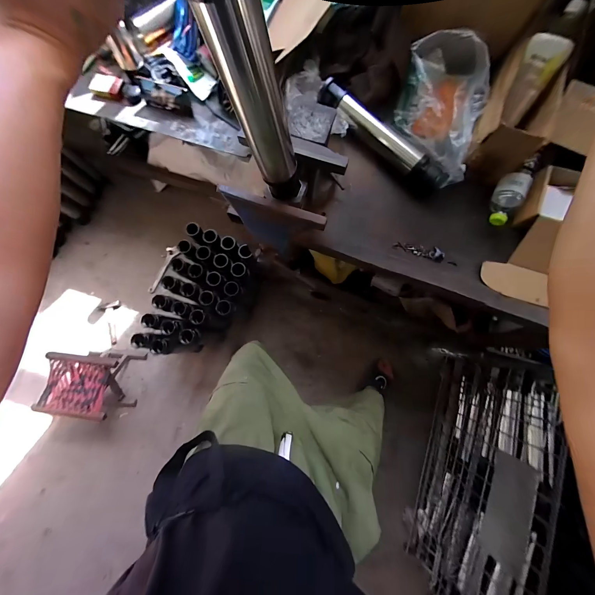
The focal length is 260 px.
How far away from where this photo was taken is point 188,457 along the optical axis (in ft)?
1.52

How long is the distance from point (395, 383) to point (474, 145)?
966mm

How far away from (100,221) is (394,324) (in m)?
1.65

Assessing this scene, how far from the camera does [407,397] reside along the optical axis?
3.853 feet

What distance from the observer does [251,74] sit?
0.28 metres

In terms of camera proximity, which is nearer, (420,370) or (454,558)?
(454,558)

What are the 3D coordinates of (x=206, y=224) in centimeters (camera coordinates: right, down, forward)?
(-50.2, -40.1, 142.7)

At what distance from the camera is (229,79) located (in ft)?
0.94

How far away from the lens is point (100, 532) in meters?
1.29

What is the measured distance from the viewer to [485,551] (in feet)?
2.39

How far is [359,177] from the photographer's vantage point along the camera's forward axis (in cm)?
67.3

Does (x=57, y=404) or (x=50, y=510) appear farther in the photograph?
(x=50, y=510)

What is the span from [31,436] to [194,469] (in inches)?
58.47

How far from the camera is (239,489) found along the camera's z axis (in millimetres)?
382

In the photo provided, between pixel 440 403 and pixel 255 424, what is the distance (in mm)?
932

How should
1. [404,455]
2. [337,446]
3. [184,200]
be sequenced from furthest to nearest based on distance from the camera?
1. [184,200]
2. [404,455]
3. [337,446]

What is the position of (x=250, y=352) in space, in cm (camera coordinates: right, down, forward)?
(-13.8, 16.4, 77.1)

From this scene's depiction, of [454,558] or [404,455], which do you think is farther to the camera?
[404,455]

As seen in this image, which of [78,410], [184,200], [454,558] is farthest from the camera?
[184,200]

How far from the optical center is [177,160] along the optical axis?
1.20 meters

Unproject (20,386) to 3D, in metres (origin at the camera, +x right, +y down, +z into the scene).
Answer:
(-1.321, 0.426, 1.238)

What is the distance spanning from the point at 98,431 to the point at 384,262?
1545mm

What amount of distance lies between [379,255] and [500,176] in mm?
338
